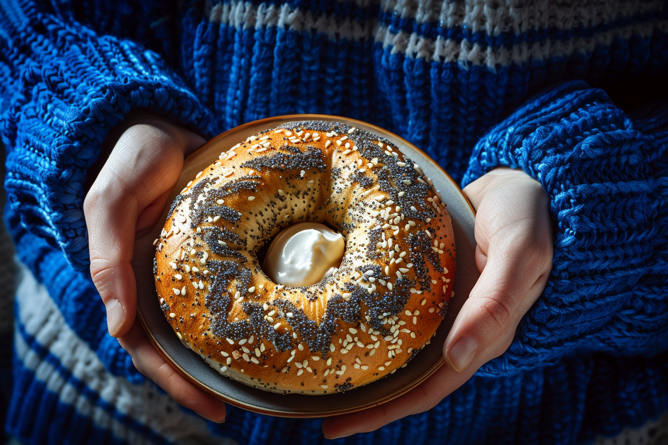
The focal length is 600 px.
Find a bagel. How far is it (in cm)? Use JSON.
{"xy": [330, 307], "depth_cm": 25.2}
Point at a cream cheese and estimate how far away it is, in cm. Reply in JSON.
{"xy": [304, 254], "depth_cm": 26.8}
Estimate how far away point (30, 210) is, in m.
0.304
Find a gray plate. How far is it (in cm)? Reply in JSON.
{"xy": [303, 400], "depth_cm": 25.3}
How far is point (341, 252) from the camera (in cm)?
27.4
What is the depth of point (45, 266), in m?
0.358
